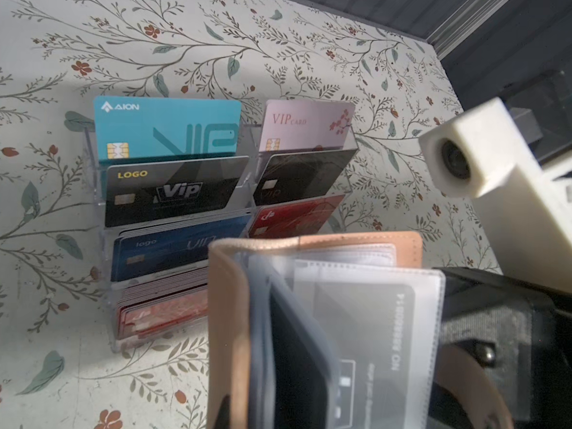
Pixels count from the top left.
In the real scene, the surface at (134, 36) and the surface at (535, 254) are separated by 36 centimetres, point to point.
Checking the surface at (535, 254) against the surface at (140, 198), the farther from the camera turns out to be the surface at (140, 198).
Seen from the camera, the surface at (512, 96) lies at a depth of 14 centimetres.
Comparing the surface at (409, 304) with the surface at (154, 112), the nearer to the camera is the surface at (409, 304).
Measured from the camera, the surface at (566, 69) is 60 centimetres away.
The distance between the lens and the surface at (134, 36) is 32 centimetres.
